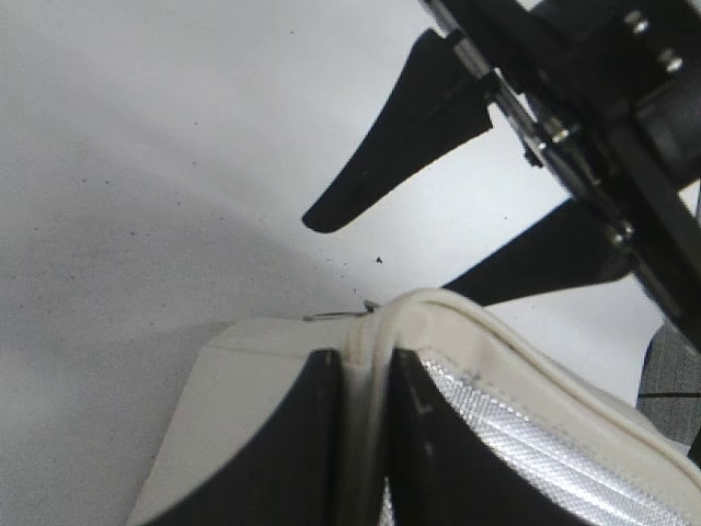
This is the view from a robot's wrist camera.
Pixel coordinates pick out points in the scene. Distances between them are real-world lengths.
The segment joining the spot at pixel x=225, y=329 and the spot at pixel x=428, y=244 has a length of 12.4 centimetres.
From the camera, the spot at pixel x=312, y=305 is more distant than the spot at pixel x=323, y=382 by 17.4 centimetres.
Of the spot at pixel x=225, y=329 and the spot at pixel x=428, y=244, the more distant from the viewpoint is the spot at pixel x=428, y=244.
The camera sees the spot at pixel x=103, y=471 at a depth of 22.5 centimetres.
Looking through the camera, the spot at pixel x=307, y=64 is about 29.5 centimetres away.
